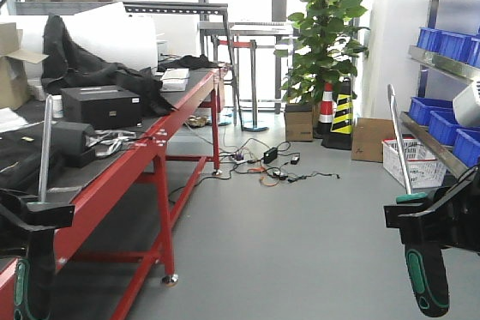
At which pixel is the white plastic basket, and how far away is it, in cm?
(425, 169), 311.4 cm
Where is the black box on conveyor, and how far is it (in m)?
(105, 106), 1.648 m
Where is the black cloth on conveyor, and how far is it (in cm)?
(68, 59), 219.4 cm
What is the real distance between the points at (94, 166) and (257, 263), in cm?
105.0
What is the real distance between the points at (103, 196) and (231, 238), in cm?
126.1
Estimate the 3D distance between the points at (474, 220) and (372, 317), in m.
1.72
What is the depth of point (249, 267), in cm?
218.7
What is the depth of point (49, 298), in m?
0.35
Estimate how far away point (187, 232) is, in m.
2.45
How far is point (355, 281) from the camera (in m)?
2.10
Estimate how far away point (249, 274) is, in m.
2.12
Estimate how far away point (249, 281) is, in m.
2.07
